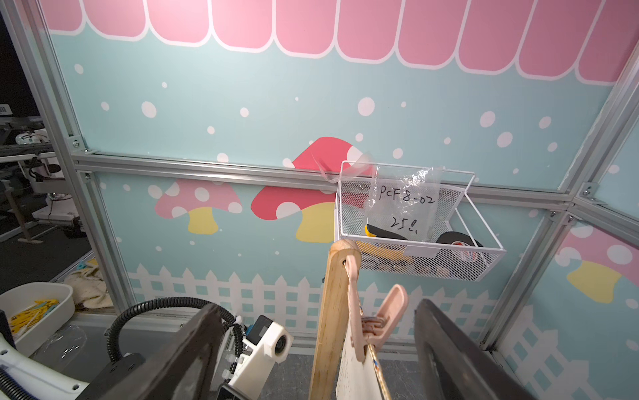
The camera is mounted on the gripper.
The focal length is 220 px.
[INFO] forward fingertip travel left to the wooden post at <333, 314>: 8 cm
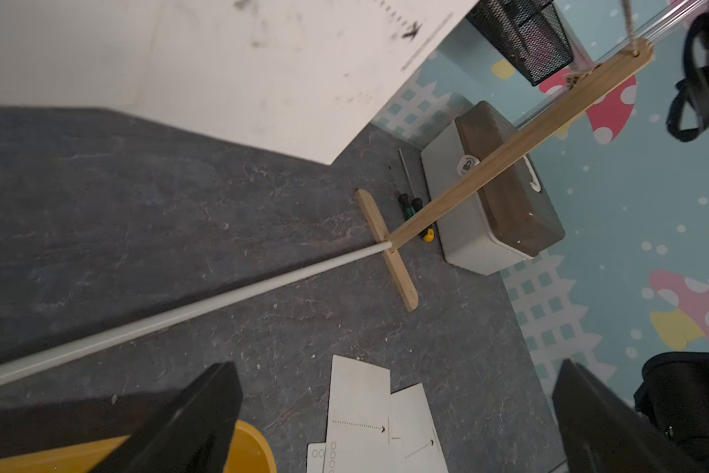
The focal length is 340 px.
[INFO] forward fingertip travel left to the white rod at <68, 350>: 13 cm
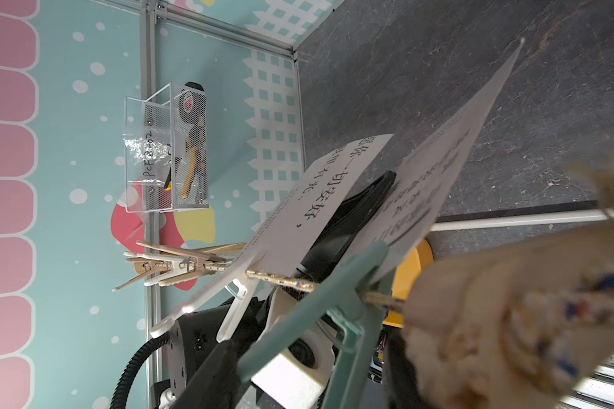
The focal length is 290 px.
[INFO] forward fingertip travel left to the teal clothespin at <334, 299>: 1 cm
